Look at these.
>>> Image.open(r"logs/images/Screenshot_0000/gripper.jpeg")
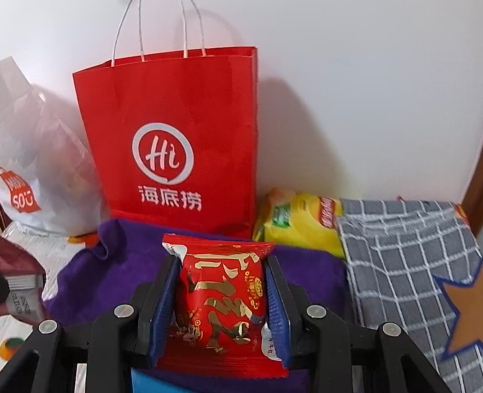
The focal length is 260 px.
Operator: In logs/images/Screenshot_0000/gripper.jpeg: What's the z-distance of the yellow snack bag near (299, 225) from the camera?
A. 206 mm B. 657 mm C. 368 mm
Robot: C
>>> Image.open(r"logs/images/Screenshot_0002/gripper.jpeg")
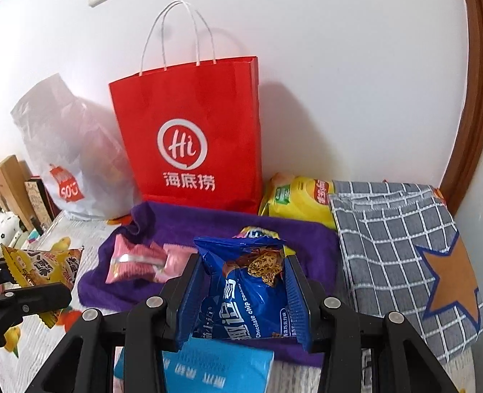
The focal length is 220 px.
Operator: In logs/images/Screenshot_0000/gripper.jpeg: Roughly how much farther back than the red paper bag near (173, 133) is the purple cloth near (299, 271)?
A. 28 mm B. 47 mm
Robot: B
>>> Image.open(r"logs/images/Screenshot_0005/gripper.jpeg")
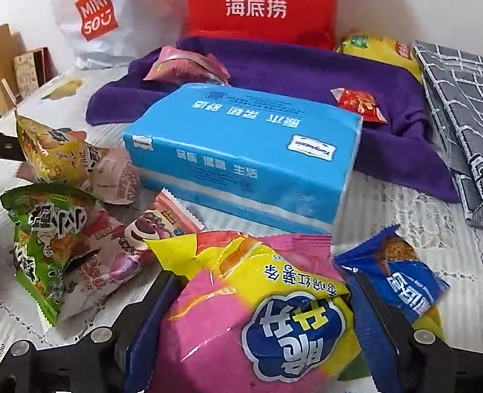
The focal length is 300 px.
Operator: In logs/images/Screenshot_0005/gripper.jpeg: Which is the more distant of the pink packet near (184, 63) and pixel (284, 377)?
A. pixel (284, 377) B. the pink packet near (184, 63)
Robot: B
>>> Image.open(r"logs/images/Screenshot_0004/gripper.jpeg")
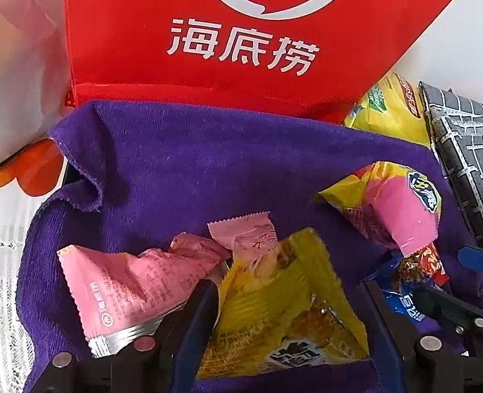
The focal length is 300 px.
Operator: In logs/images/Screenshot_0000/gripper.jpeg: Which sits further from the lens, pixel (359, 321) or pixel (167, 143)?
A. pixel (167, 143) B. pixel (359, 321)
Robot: A
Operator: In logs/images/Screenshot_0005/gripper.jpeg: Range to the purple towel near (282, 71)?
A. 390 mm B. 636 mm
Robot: A
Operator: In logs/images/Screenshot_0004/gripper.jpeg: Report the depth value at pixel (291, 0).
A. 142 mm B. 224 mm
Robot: A
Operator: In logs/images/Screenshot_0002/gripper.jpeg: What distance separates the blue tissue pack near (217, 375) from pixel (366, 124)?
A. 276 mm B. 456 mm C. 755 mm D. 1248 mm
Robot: B
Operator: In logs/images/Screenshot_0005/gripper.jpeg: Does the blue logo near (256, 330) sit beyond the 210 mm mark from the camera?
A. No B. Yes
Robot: A
